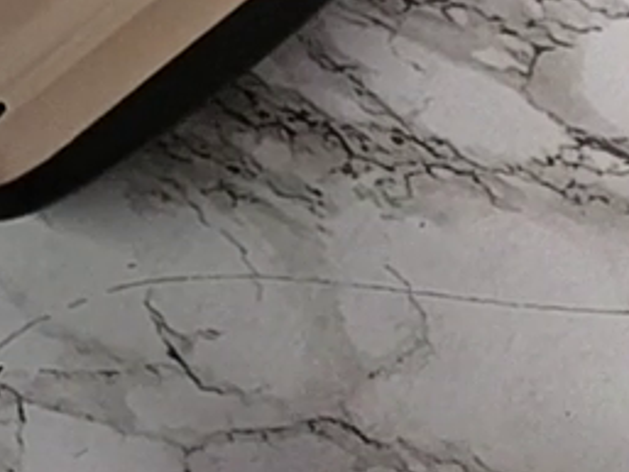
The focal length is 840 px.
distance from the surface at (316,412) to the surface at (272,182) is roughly 5.9 centimeters
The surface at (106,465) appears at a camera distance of 18.7 centimeters.
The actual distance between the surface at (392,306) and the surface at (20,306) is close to 9.1 centimeters.
